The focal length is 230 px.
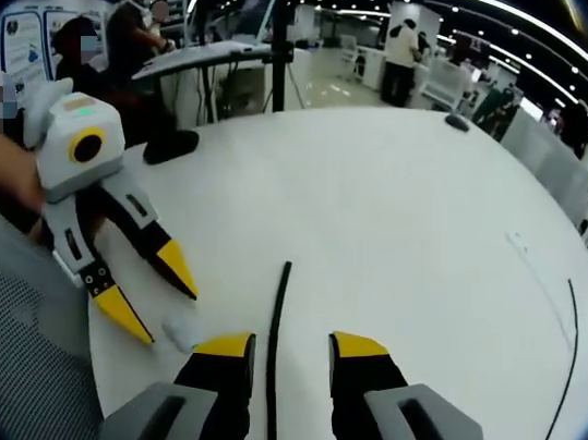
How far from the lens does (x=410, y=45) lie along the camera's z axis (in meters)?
2.196

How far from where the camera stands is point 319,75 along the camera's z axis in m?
3.797

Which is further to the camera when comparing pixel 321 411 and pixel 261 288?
pixel 261 288

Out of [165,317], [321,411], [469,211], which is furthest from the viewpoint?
[469,211]

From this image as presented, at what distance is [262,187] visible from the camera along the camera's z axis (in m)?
0.294

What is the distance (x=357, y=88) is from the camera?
134.54 inches

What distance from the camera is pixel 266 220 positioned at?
256 millimetres

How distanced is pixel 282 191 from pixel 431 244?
0.661ft

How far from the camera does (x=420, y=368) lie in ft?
0.494

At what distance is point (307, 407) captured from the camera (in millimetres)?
131

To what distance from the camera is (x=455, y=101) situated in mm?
1954

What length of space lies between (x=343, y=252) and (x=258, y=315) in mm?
107

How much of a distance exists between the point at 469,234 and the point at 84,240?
43.4cm

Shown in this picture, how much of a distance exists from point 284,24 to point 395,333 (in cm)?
61.5

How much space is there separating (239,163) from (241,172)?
24mm

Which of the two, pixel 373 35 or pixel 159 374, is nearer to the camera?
pixel 159 374

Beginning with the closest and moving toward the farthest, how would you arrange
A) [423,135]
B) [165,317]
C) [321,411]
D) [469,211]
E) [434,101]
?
[321,411], [165,317], [469,211], [423,135], [434,101]

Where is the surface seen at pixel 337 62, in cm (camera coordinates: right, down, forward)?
(95.1, -328.5, 394.8)

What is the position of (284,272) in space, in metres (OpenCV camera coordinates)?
(-0.009, 0.049, 0.209)

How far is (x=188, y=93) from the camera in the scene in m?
1.320

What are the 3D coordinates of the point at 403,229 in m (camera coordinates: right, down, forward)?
(0.134, 0.011, 0.262)

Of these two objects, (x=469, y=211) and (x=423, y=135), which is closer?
(x=469, y=211)

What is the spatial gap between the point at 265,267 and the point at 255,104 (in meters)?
1.930
